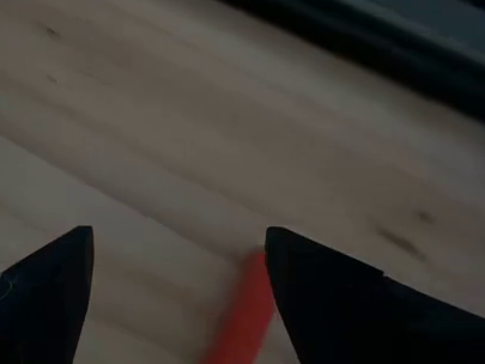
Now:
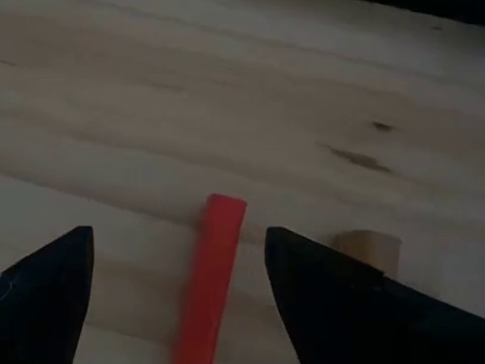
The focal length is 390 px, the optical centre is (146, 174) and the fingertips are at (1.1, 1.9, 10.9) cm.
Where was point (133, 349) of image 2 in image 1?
[162, 359]
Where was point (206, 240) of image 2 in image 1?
[248, 279]
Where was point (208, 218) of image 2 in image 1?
[251, 258]
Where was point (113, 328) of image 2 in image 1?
[146, 337]
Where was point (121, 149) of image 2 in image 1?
[183, 179]
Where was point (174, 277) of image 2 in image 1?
[214, 303]
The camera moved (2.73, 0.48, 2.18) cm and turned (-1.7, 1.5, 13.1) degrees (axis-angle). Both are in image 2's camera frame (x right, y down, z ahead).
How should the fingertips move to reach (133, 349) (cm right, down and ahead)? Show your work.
In image 1: (162, 359)
Lens distortion: small
Without the rotation = (162, 359) rotated by (1.7, -1.5, -13.1) degrees = (191, 338)
Shift in x = 191 − 133 = 58 px
Pixels from centre = 191 − 146 = 45 px
Depth = (focal length × move right − pixels from centre × move ahead) / shift = (390 × 2.73 − 45 × 2.18) / 58 = (1064.7 − 98.1) / 58 = 966.6 / 58 = 16.7 cm
Right of the camera = (x − centre x) × depth / focal length = (133 − 146) × 16.7 / 390 = -0.6 cm
Down from the camera = (y − centre y) × depth / focal length = (349 − 174) × 16.7 / 390 = 7.5 cm
Offset = (right, down, depth) − fingertips = (-0.6, 7.5, 16.7) − (1.1, 1.9, 10.9) = (-1.7, 5.6, 5.8) cm
Between the fingers? no
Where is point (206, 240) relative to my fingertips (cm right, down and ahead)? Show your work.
In image 1: (248, 279)
Lens distortion: small
Without the rotation = (248, 279) rotated by (1.7, -1.5, -13.1) degrees = (256, 242)
Shift in x = 256 − 206 = 50 px
Pixels from centre = 256 − 146 = 110 px
Depth = (focal length × move right − pixels from centre × move ahead) / shift = (390 × 2.73 − 110 × 2.18) / 50 = (1064.7 − 239.8) / 50 = 824.9 / 50 = 16.5 cm
Right of the camera = (x − centre x) × depth / focal length = (206 − 146) × 16.5 / 390 = 2.5 cm
Down from the camera = (y − centre y) × depth / focal length = (240 − 174) × 16.5 / 390 = 2.8 cm
Offset = (right, down, depth) − fingertips = (2.5, 2.8, 16.5) − (1.1, 1.9, 10.9) = (1.4, 0.9, 5.6) cm
Between the fingers? no
